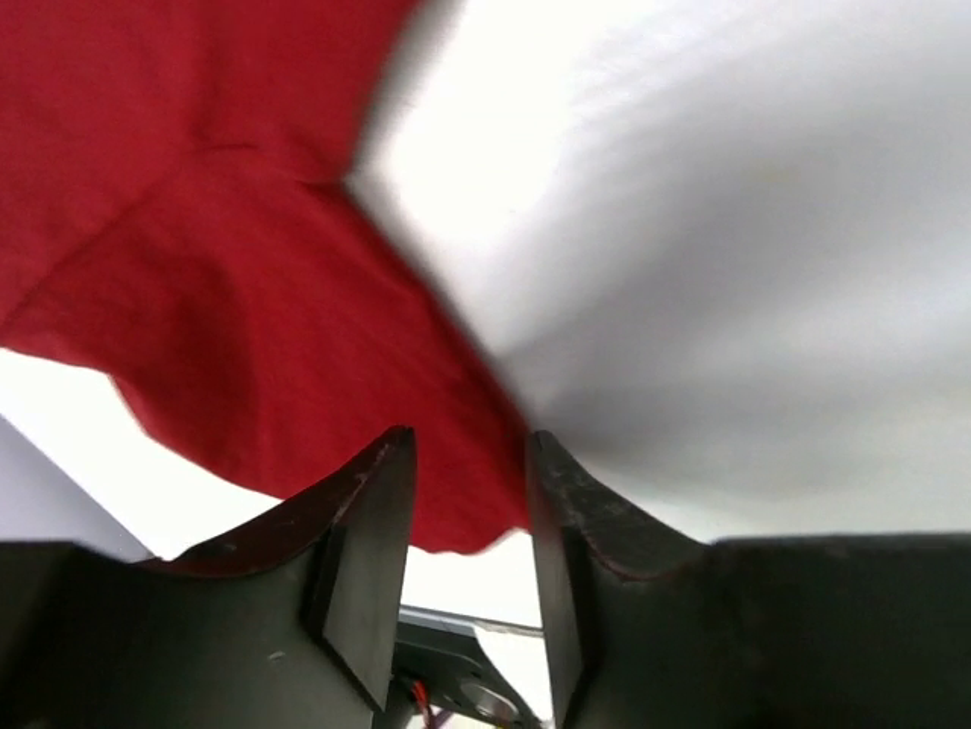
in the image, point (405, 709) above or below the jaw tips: Below.
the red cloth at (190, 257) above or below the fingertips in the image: Above.
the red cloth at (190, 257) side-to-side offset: 78 mm left.
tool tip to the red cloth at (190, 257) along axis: 48 mm.
